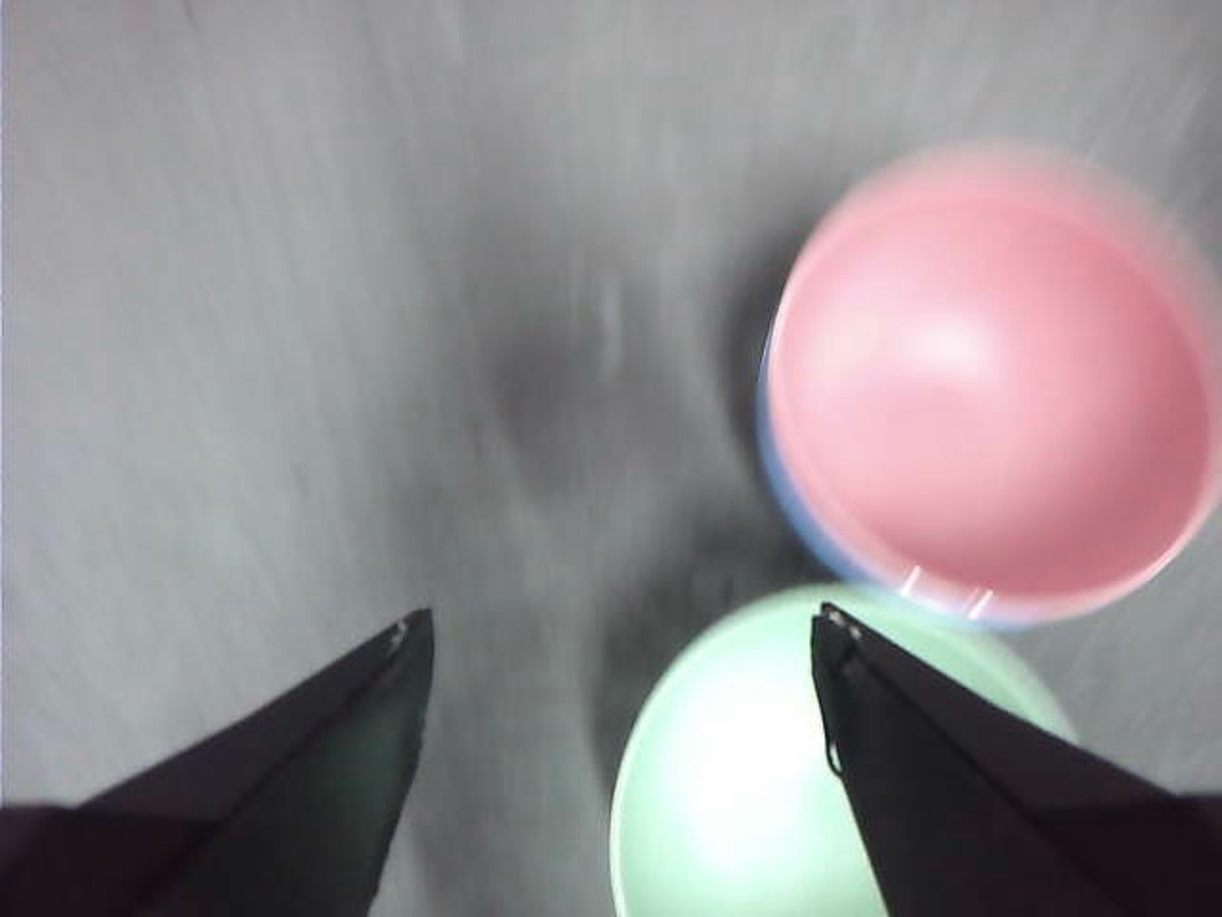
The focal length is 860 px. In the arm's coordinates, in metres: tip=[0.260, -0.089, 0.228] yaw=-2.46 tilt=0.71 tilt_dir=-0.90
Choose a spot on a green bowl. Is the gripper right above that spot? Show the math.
Green bowl: pixel (732, 816)
Where the gripper would land: (621, 722)
Gap right in the image ≈ 0.041 m
Gap up in the image ≈ -0.034 m
Image right, in the arm's axes = (cos(yaw), sin(yaw)) = (cos(-2.46), sin(-2.46)) = (-0.777, -0.630)
Image up, in the arm's axes = (-sin(yaw), cos(yaw)) = (0.630, -0.777)
Move = gap right × image right + gap up × image up = 0.041 × (-0.777, -0.630) + (-0.034) × (0.630, -0.777) = (-0.053, 0.001) m
Target = tip + move = (0.260, -0.089) + (-0.053, 0.001) = (0.207, -0.088) m
Length of the move = √((-0.053)² + 0.001²) = 0.053 m
Lined up (within 0.02 m)? 0.053 ≥ 0.02, so no
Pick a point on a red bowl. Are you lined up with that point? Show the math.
Red bowl: pixel (990, 371)
Where the gripper would land: (621, 722)
Gap right in the image ≈ 0.153 m
Gap up in the image ≈ 0.138 m
Image right, in the arm's axes = (cos(yaw), sin(yaw)) = (cos(-2.46), sin(-2.46)) = (-0.777, -0.630)
Image up, in the arm's axes = (-sin(yaw), cos(yaw)) = (0.630, -0.777)
Move = gap right × image right + gap up × image up = 0.153 × (-0.777, -0.630) + 0.138 × (0.630, -0.777) = (-0.032, -0.204) m
Target = tip + move = (0.260, -0.089) + (-0.032, -0.204) = (0.228, -0.293) m
Length of the move = √((-0.032)² + (-0.204)²) = 0.206 m
Lined up (within 0.02 m)? 0.206 ≥ 0.02, so no
